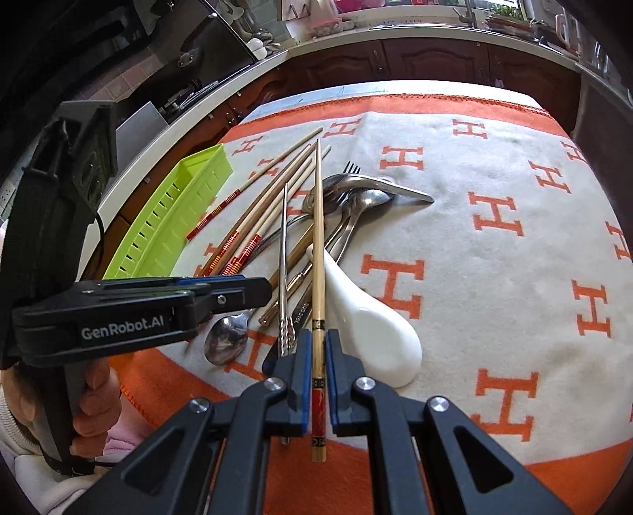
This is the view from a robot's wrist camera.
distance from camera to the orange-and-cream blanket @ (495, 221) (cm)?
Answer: 15.4 cm.
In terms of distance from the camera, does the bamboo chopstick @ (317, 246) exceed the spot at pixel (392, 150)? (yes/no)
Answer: No.
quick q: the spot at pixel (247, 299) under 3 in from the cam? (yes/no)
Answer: No.
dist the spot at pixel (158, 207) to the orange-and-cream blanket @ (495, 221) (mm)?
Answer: 437 mm.
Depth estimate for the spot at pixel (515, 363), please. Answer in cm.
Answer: 10.3 cm.
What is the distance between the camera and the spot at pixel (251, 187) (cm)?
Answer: 28.4 cm.
